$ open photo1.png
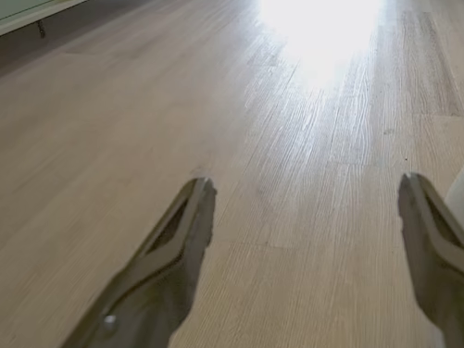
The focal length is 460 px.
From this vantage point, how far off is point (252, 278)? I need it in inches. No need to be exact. 31
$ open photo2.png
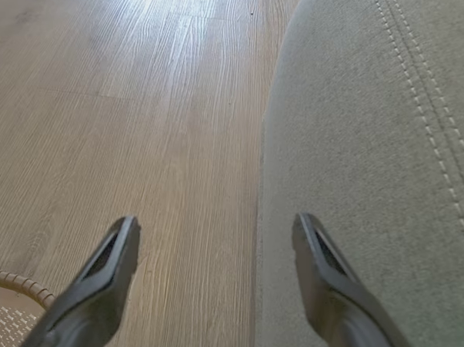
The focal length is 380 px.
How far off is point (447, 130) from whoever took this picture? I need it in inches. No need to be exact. 7
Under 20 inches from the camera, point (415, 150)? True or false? True.
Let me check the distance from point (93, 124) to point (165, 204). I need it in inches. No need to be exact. 7
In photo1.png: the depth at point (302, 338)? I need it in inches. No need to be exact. 27
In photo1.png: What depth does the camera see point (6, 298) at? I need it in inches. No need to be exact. 32
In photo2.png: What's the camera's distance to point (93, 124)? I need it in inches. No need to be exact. 23
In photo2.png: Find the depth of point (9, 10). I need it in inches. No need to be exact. 30
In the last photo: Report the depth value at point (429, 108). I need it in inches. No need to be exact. 7
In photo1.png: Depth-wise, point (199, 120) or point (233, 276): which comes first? point (233, 276)
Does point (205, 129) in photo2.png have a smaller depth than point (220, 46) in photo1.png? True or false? True.
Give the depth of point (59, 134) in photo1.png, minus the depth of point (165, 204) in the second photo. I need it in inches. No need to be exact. 29
